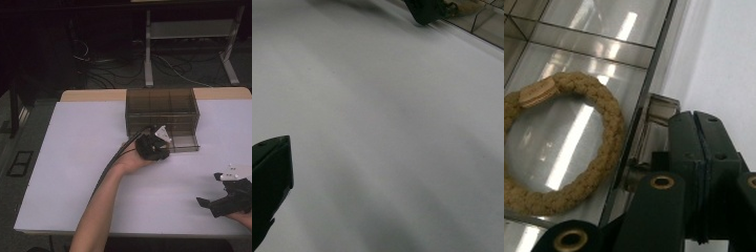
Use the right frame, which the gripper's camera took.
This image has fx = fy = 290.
### How far is the spot at pixel (702, 52) from me, looking through this camera, in centimetres? No need to be exact. Just the number.
13

### How far is the spot at pixel (700, 166) from me, looking through this camera, in centimetres? No need to be exact. Just the number.
7

### How far is the spot at pixel (627, 156) from me, looking through this camera, in centimetres? No need to be exact. Just the number.
10

